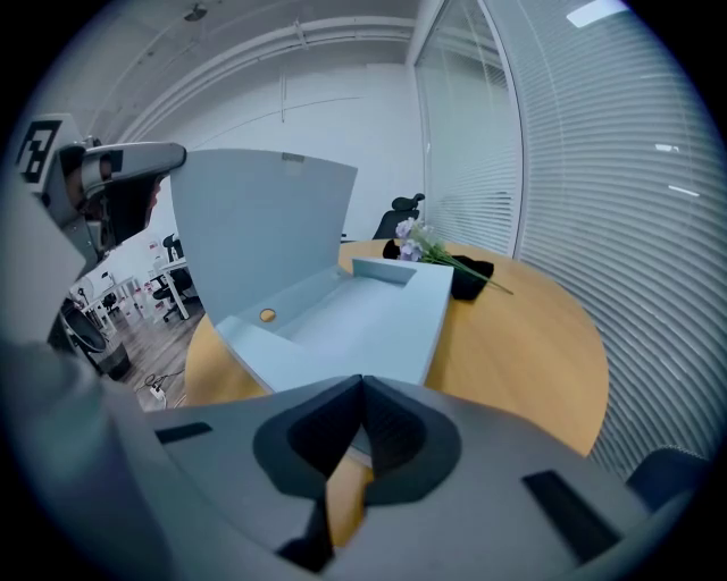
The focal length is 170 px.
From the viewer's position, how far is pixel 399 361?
0.427ft

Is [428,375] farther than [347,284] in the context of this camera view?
No

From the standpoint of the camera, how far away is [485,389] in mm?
146

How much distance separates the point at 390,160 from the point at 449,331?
1.74 metres

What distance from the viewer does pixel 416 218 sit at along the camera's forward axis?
1.11 metres

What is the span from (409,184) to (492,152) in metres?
1.01

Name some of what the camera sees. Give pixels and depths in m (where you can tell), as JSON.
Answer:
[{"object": "raised cover", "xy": [255, 227]}, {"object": "panel", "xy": [364, 318], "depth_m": 0.271}]

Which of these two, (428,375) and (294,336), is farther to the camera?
(294,336)

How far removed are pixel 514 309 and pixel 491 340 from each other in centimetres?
12.3

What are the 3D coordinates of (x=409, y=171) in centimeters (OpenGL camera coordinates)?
(41.1, 113.5, -138.7)

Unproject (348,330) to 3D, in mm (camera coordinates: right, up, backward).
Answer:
(-26, -57, -249)

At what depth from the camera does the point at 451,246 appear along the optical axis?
0.71 meters

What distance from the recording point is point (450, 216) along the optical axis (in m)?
1.03

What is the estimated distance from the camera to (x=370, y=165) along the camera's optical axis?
1.42m

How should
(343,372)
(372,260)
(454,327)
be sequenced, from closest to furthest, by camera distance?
(343,372)
(454,327)
(372,260)

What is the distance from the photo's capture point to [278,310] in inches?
11.51

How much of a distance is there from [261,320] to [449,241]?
1.19m

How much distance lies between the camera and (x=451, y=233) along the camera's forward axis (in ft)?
3.44
